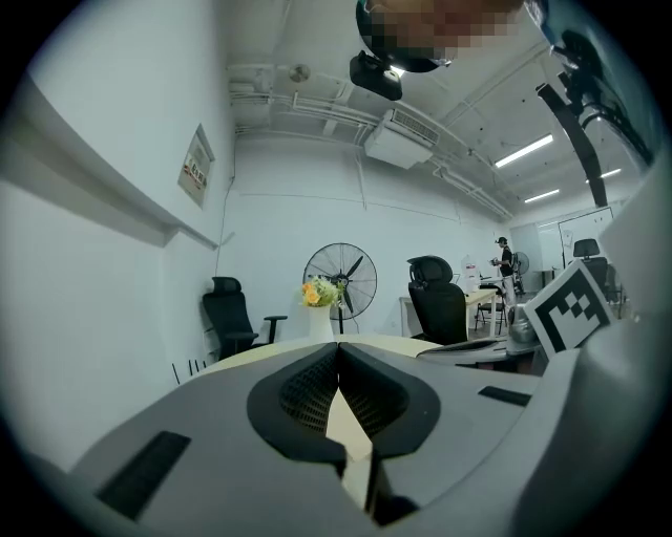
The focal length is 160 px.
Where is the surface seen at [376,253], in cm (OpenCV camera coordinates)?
(57.6, -18.0, 216.8)

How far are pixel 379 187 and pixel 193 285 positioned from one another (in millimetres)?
2662

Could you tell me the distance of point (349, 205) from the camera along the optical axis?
2105 mm

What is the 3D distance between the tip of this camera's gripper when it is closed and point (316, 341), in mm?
433

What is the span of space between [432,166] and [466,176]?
3.899 feet

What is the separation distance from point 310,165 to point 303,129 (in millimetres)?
621

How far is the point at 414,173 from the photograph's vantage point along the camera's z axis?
2.693 m

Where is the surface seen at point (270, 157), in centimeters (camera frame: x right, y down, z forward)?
(-85.3, -143.3, 177.1)

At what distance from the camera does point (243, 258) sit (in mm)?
1583

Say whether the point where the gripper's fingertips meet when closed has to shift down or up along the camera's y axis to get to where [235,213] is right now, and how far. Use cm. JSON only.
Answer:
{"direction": "up", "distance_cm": 64.9}

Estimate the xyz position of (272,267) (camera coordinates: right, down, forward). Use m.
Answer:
(-0.693, 0.021, 1.687)

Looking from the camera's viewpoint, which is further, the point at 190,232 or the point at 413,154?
the point at 413,154

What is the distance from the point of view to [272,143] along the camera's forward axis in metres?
1.787

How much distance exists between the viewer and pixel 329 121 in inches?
68.60

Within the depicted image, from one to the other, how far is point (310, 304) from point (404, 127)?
8.009ft

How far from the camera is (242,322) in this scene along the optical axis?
1.358m

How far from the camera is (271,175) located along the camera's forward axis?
69.59 inches

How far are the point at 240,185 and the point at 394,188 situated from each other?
2314mm

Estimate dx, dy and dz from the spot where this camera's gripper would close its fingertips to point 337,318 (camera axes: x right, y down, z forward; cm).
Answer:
(1.7, 49.6, 150.5)

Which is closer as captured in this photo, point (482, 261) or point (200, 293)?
point (200, 293)

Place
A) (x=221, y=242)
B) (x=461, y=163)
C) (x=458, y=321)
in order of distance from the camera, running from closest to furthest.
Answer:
(x=458, y=321), (x=221, y=242), (x=461, y=163)

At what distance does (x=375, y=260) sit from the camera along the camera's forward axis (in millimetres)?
2148

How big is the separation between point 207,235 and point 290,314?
3.761 ft

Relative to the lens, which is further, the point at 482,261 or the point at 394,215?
the point at 482,261

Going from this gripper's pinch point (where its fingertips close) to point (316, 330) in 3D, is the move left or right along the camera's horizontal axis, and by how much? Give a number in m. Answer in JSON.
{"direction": "left", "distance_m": 0.069}

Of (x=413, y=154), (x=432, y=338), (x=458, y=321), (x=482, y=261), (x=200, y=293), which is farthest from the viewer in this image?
(x=482, y=261)

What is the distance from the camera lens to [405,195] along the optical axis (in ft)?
8.273
